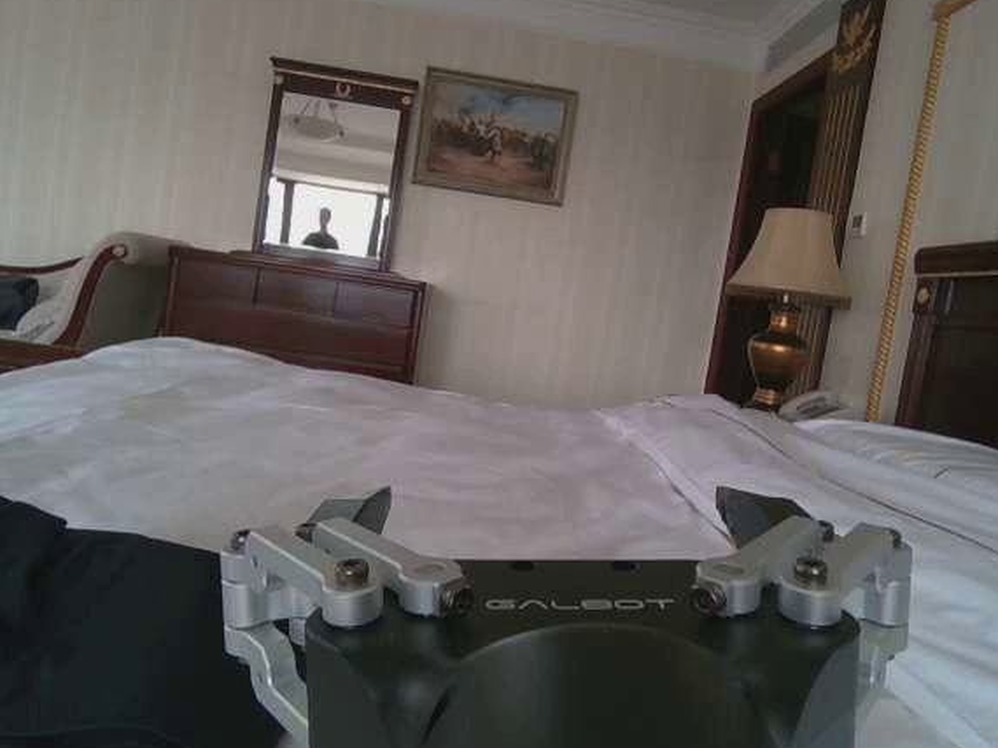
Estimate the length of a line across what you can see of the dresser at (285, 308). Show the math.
Physical size ~ 113.3 cm
Edges: (171, 290), (420, 331)
Size in the image = sqrt((420 - 171)**2 + (331 - 290)**2) = 252 px
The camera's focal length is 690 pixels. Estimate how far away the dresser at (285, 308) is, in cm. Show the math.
Distance from the camera = focal length * physical size / size in the image = 690 * 113.3 / 252 = 310.2 cm
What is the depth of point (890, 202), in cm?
230.5
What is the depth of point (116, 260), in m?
2.821
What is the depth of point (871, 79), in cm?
253.2
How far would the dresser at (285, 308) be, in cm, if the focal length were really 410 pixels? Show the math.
Distance from the camera = focal length * physical size / size in the image = 410 * 113.3 / 252 = 184.3 cm
